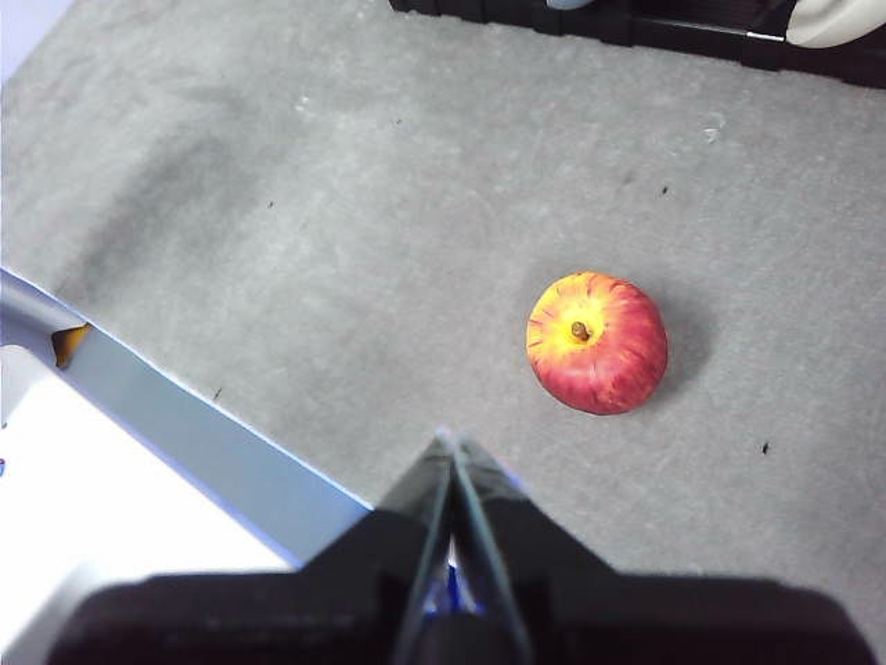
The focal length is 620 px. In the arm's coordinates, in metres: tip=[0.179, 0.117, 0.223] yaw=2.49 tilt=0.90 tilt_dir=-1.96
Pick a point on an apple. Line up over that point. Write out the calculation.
Apple: pixel (597, 342)
Going straight down, the gripper lands at: (578, 575)
Error right in the image ≈ 0.024 m
Error up in the image ≈ 0.097 m
Image right, in the arm's axes = (cos(yaw), sin(yaw)) = (cos(2.49), sin(2.49)) = (-0.795, 0.606)
Image up, in the arm's axes = (-sin(yaw), cos(yaw)) = (-0.606, -0.795)
Move = error right · image right + error up · image up = 0.024 · (-0.795, 0.606) + 0.097 · (-0.606, -0.795) = (-0.078, -0.063) m
Goal = tip + move = (0.179, 0.117) + (-0.078, -0.063) = (0.101, 0.054) m
Distance to move = √((-0.078)² + (-0.063)²) = 0.100 m
Lined up to begin with (within 0.02 m)? 0.100 ≥ 0.02, so no
